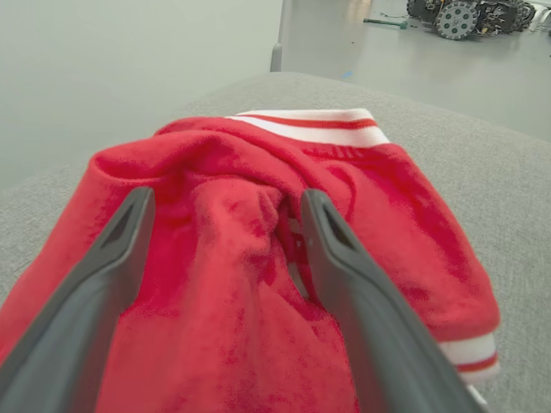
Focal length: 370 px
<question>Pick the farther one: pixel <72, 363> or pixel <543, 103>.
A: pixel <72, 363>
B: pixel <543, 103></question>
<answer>B</answer>
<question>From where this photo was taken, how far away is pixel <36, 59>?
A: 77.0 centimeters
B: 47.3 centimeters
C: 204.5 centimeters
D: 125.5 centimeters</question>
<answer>B</answer>
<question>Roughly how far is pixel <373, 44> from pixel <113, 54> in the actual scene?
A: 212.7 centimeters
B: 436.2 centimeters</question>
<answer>A</answer>
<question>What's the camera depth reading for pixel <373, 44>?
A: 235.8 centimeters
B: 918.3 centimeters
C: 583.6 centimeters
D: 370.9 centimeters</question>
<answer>A</answer>
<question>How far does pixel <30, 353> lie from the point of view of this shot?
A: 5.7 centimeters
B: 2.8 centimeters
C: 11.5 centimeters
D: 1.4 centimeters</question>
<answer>A</answer>
